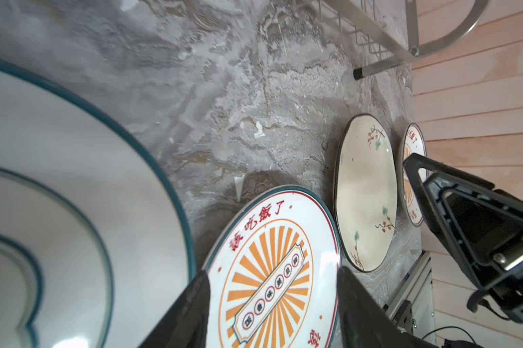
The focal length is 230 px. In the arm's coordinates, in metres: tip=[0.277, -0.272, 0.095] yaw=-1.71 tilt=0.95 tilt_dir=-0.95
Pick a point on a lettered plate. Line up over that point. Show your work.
Lettered plate: at (274, 258)
Spot straight below the gripper: (188, 242)
Error right in the picture ≈ 0.074 m
Error up in the picture ≈ -0.024 m
Picture right, in the arm's axes = (cos(yaw), sin(yaw)) = (cos(-1.71), sin(-1.71)) = (-0.139, -0.990)
Picture up, in the arm's axes = (-sin(yaw), cos(yaw)) = (0.990, -0.139)
Move = error right × picture right + error up × picture up = 0.074 × (-0.139, -0.990) + (-0.024) × (0.990, -0.139) = (-0.034, -0.070) m
Target = tip + move = (0.277, -0.272) + (-0.034, -0.070) = (0.243, -0.342) m
Length of the move = √((-0.034)² + (-0.070)²) = 0.078 m
Already lined up (within 0.02 m)? 0.078 ≥ 0.02, so no
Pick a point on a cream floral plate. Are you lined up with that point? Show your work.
Cream floral plate: at (365, 176)
Spot straight below the gripper: (188, 242)
Error right in the picture ≈ 0.266 m
Error up in the picture ≈ 0.042 m
Picture right, in the arm's axes = (cos(yaw), sin(yaw)) = (cos(-1.71), sin(-1.71)) = (-0.139, -0.990)
Picture up, in the arm's axes = (-sin(yaw), cos(yaw)) = (0.990, -0.139)
Move = error right × picture right + error up × picture up = 0.266 × (-0.139, -0.990) + 0.042 × (0.990, -0.139) = (0.005, -0.269) m
Target = tip + move = (0.277, -0.272) + (0.005, -0.269) = (0.282, -0.541) m
Length of the move = √(0.005² + (-0.269)²) = 0.269 m
Lined up (within 0.02 m)? 0.269 ≥ 0.02, so no
